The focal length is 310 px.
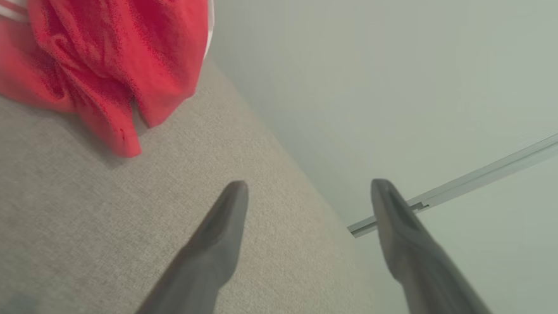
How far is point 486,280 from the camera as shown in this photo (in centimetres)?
102.7

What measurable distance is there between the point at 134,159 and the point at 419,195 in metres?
0.830

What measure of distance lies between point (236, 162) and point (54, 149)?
0.163m

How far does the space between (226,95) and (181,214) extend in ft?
0.675

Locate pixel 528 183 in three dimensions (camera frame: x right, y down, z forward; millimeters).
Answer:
(715, 74, 809)

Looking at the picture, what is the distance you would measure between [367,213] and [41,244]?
34.04 inches

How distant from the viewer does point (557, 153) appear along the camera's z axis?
75.3 centimetres

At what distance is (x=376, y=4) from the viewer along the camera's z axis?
627 millimetres

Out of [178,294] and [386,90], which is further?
[386,90]

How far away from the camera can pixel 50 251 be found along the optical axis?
154 mm

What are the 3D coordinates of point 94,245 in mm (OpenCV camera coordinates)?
(-96, 46, 170)

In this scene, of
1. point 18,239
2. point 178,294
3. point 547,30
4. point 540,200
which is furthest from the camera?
point 540,200

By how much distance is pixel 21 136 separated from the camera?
166mm

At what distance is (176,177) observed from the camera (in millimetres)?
239

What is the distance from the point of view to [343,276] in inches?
16.22

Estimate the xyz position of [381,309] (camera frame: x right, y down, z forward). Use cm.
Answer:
(16.6, 24.9, 48.2)

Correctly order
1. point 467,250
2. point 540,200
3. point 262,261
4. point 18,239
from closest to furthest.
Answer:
1. point 18,239
2. point 262,261
3. point 540,200
4. point 467,250

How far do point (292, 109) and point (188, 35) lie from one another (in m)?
0.589

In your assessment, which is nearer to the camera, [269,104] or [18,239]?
[18,239]

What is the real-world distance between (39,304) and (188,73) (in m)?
0.139

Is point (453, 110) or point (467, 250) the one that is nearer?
point (453, 110)

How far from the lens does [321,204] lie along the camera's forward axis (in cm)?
49.0

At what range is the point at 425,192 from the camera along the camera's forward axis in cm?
86.0
